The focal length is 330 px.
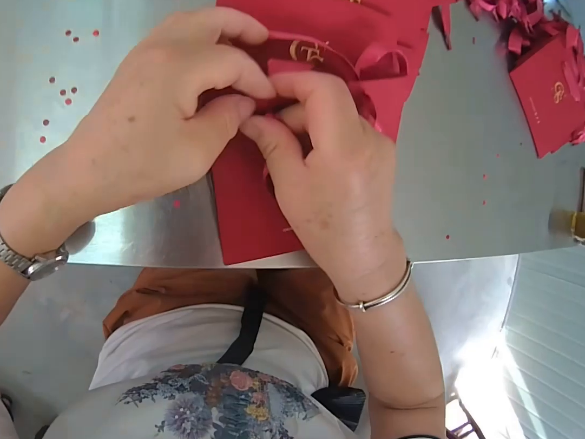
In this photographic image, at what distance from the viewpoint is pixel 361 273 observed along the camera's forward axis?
19.3 centimetres

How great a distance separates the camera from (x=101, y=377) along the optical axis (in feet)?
1.055

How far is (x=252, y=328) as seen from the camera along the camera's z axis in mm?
363

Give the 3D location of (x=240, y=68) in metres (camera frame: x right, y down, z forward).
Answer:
(-0.022, -0.073, 0.148)

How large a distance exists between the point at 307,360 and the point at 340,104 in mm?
321

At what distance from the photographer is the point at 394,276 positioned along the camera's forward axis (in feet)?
0.681

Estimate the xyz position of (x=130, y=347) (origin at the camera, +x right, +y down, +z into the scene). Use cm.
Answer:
(-18.0, 15.2, 33.0)

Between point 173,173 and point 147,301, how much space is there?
28.0 centimetres

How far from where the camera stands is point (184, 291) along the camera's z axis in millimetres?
377

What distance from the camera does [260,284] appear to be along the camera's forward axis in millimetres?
479

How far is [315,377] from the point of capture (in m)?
0.374

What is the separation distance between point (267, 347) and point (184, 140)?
282 millimetres

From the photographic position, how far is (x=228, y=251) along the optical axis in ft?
0.817

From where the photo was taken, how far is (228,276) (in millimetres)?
423

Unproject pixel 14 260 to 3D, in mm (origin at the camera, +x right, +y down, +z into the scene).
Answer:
(-153, 25, 136)
